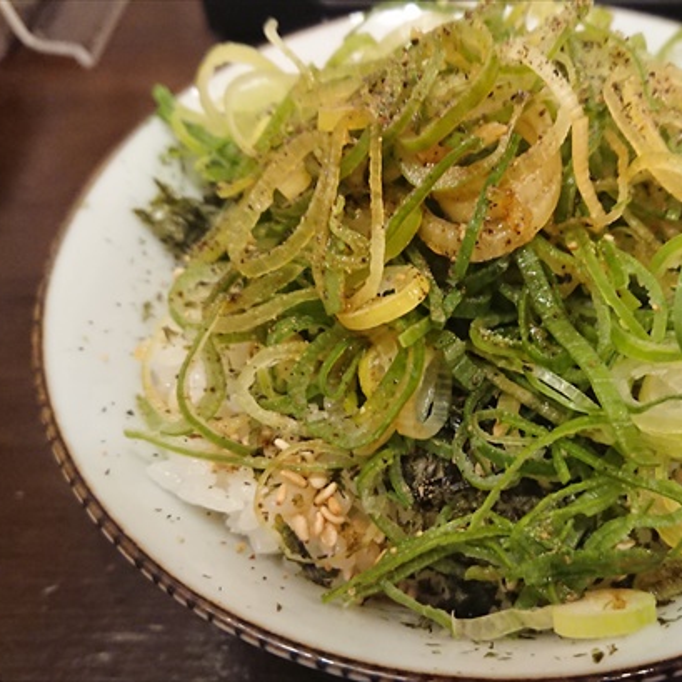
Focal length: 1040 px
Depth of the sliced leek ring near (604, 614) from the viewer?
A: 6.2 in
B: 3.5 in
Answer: A: 6.2 in
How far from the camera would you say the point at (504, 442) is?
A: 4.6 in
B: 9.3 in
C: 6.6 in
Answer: C: 6.6 in
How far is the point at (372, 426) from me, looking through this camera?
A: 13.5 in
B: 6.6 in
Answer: B: 6.6 in
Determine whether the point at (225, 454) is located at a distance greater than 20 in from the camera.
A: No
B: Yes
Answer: A: No
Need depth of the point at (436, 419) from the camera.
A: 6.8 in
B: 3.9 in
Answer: A: 6.8 in
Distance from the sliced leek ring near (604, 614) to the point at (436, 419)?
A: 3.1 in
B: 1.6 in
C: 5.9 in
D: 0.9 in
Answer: B: 1.6 in
